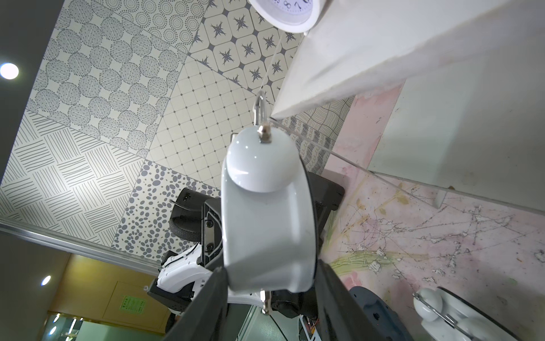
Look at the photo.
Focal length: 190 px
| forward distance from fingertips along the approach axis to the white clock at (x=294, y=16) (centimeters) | 19 |
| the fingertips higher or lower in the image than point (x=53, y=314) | higher |
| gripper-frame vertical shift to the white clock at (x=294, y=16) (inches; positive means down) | -5 |
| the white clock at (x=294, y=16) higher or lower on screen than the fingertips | higher |
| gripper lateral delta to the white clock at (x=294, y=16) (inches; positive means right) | 1 |
